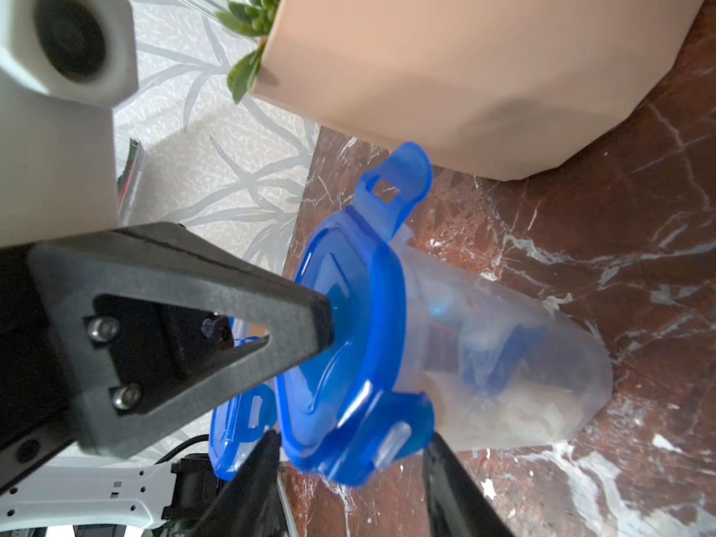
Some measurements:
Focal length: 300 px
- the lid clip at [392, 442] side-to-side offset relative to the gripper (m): right 0.011
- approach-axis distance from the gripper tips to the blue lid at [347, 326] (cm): 1.4
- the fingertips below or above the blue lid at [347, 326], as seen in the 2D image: below
